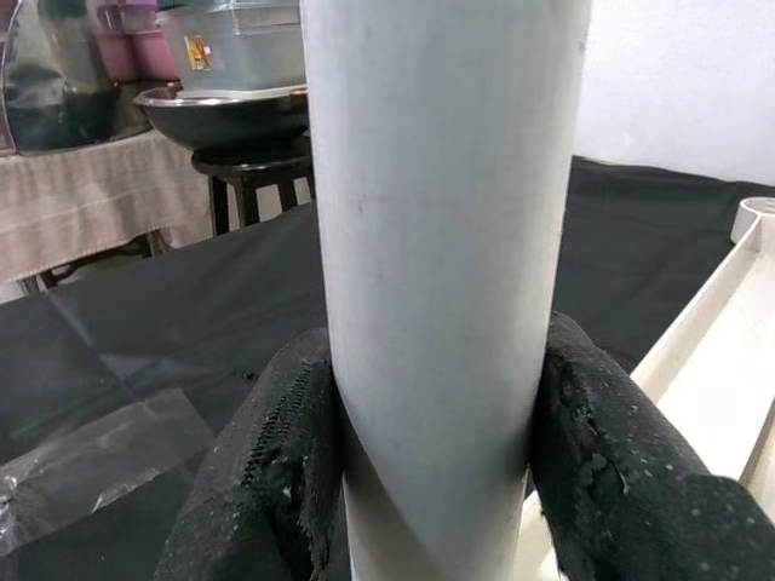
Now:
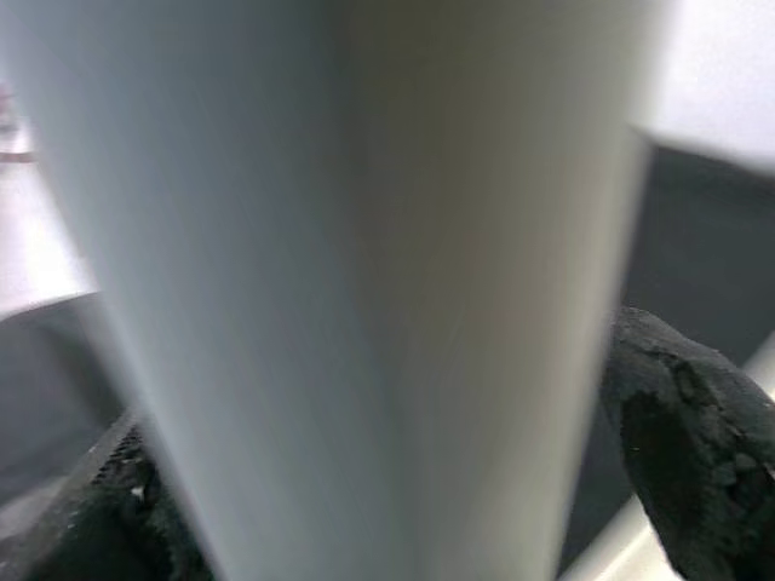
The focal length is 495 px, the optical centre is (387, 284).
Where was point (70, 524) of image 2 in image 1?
on the gripper
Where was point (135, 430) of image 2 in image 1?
on the gripper
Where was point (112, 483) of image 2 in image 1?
on the gripper
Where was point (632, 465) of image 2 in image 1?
on the gripper
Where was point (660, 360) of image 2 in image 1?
on the gripper
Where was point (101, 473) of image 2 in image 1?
on the gripper
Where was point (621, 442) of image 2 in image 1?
on the gripper
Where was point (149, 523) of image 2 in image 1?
on the gripper
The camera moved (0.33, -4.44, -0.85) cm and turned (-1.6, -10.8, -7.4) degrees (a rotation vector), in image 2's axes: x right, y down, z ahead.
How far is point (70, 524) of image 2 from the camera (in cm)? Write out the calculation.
Same point in image 1: it moves with the camera, so can't triangulate
Estimated depth ≈ 5.6 cm
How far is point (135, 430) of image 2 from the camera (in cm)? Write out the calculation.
Same point in image 1: it moves with the camera, so can't triangulate
Estimated depth ≈ 6.5 cm
